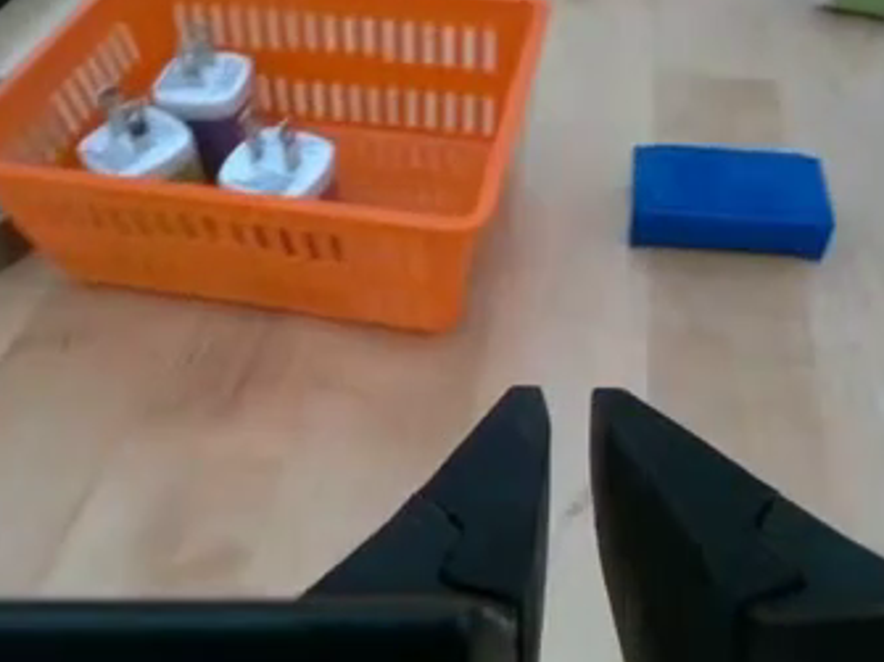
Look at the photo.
Operator: If we only count the gripper's forward direction, how far is the orange tray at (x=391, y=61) from the fingertips?
[A] 20.4cm
[B] 40.6cm
Robot: [A] 20.4cm
Operator: Distance from the jaw tips to the blue block at (x=721, y=196) along the approach axis?
[A] 16.2cm
[B] 22.9cm
Robot: [A] 16.2cm
Operator: What direction, left or right, puts the gripper in line with the blue block at (x=721, y=196)?
[A] left
[B] right
Robot: [B] right
Operator: Must the jaws be moved left so they line up with the orange tray?
[A] Yes
[B] No
Robot: [A] Yes
